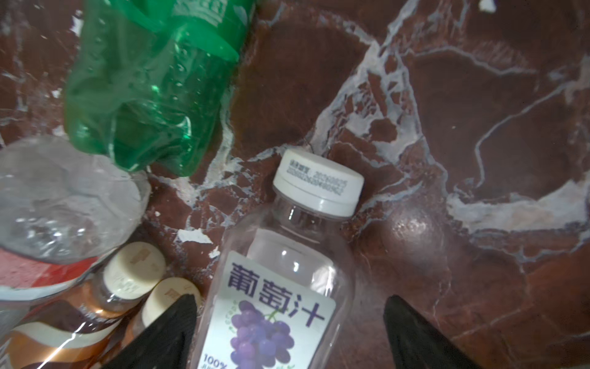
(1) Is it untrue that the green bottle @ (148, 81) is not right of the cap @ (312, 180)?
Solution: No
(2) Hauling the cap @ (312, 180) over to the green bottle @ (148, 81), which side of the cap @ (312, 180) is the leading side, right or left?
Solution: Left
